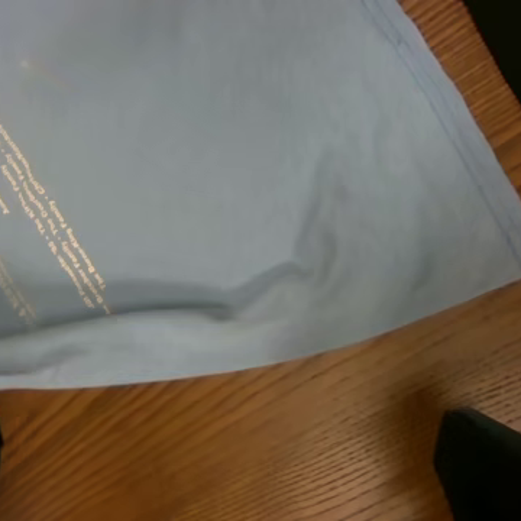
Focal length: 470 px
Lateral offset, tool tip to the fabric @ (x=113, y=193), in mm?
71 mm to the left
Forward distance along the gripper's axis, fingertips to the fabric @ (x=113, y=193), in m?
0.234 m
